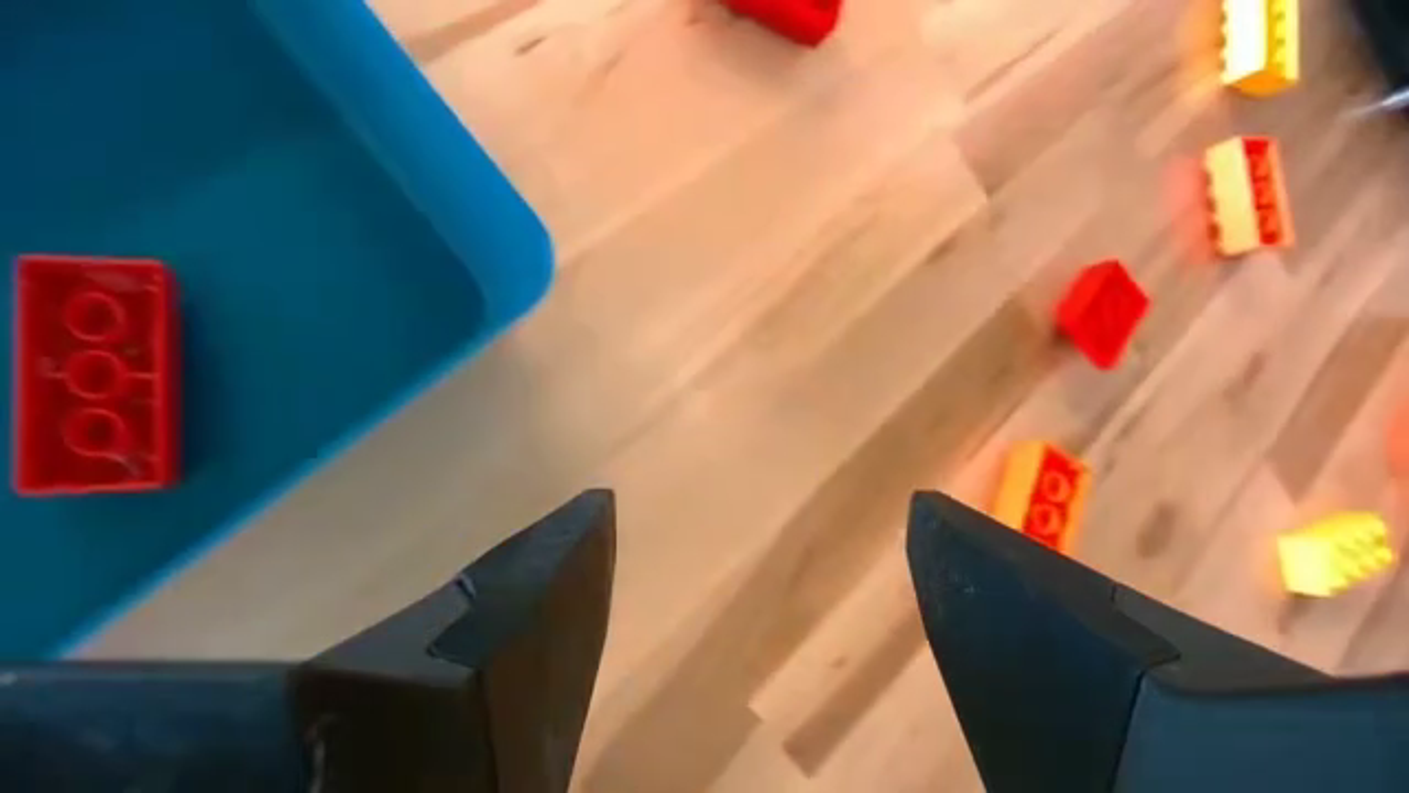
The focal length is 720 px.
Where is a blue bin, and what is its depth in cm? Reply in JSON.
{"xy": [236, 144], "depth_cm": 23.5}
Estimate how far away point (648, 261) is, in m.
0.29
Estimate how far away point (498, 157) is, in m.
0.27
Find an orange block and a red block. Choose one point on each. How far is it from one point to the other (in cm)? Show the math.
Orange block: pixel (1044, 485), depth ≈ 32.5 cm
Red block: pixel (95, 305), depth ≈ 20.1 cm
Gap in the image plane ≈ 33.5 cm
Depth gap = 32.5 - 20.1 = 12.4 cm
Total distance = √(gap in the image plane² + depth gap²) = √(33.5² + 12.4²) = 35.7 cm
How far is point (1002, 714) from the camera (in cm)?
8.1
